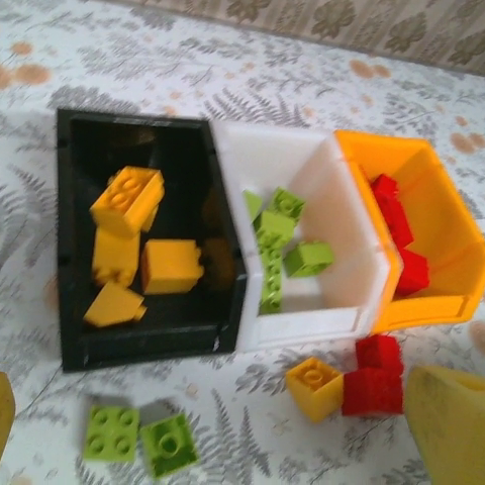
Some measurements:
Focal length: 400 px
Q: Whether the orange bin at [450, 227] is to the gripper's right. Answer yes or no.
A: yes
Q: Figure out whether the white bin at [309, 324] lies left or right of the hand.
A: Easy: right.
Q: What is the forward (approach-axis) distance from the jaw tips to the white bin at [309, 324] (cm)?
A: 17.6 centimetres forward.
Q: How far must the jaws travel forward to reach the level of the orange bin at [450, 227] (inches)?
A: Estimated 10.8 inches.
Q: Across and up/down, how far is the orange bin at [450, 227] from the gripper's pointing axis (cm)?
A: Shift 23.6 centimetres right and 7.8 centimetres down.
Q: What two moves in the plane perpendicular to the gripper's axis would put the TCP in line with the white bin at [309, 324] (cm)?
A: It's 8.2 centimetres right and 11.7 centimetres down in the gripper's frame.
